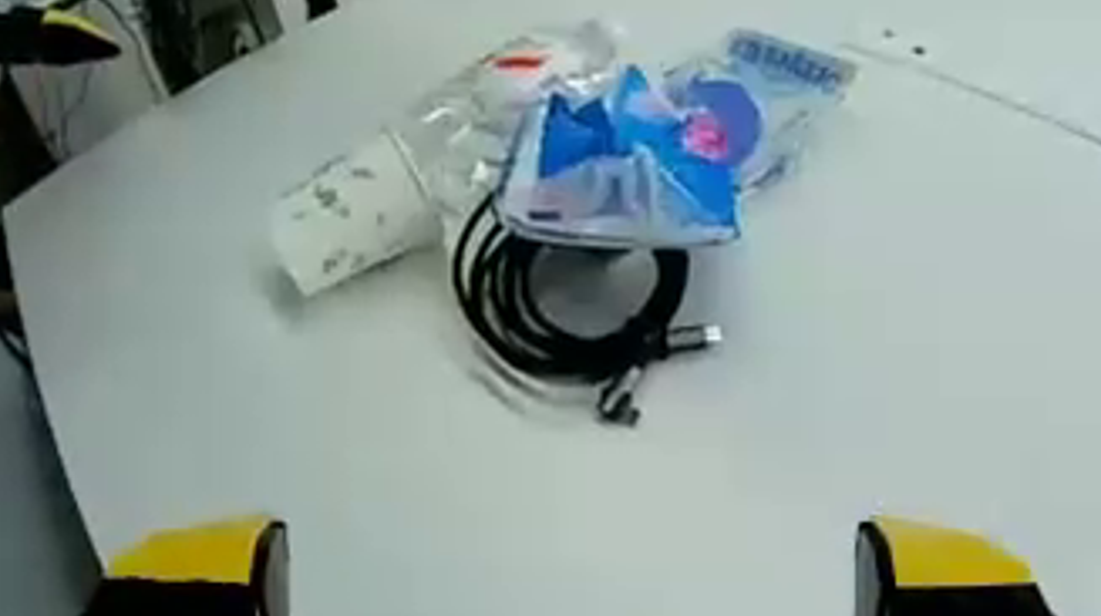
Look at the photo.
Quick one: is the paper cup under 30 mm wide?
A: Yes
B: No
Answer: B
